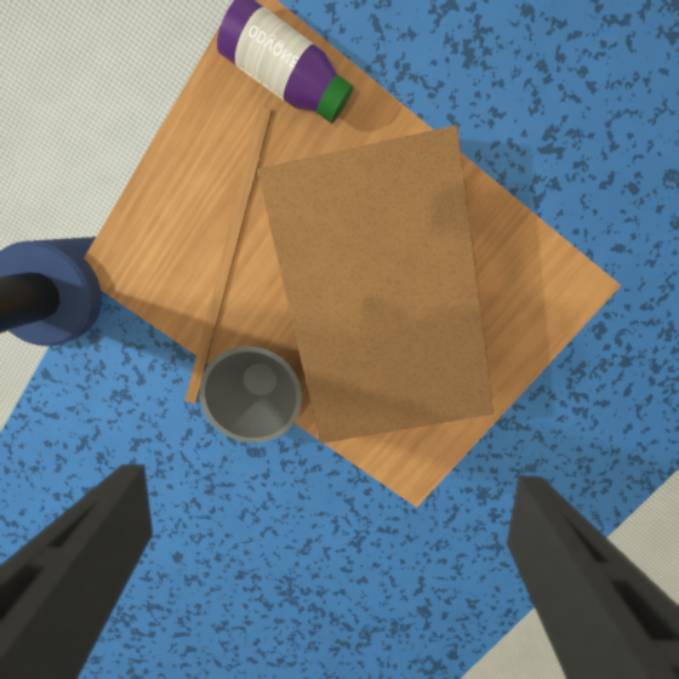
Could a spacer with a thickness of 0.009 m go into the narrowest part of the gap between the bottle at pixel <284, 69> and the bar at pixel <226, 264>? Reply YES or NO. YES
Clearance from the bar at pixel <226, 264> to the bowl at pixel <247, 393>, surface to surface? 0.024 m
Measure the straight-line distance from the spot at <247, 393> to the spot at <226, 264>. 0.117 m
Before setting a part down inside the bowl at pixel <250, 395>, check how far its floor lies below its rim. 0.039 m
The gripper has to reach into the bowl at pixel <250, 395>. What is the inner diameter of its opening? 0.076 m
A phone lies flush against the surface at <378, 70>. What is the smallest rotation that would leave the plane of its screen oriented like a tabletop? 0°
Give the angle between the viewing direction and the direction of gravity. 15°
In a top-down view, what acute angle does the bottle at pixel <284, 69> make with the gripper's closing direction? 32°
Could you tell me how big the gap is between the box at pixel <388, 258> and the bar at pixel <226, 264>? 0.011 m
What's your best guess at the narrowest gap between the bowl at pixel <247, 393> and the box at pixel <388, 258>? 0.007 m
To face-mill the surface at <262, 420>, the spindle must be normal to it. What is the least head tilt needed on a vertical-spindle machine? 59°
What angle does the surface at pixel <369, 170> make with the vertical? 90°
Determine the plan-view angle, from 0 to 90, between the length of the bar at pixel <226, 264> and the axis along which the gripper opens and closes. 74°
